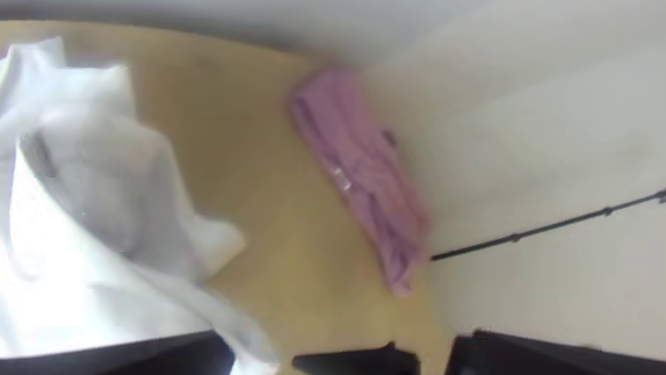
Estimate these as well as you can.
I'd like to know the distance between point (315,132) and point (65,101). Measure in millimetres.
318mm
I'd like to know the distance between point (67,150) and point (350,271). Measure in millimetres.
354mm
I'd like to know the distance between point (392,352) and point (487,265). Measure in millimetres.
1547mm
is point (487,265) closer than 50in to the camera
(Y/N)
N
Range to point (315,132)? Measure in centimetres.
50.1cm
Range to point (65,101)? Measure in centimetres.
22.6cm
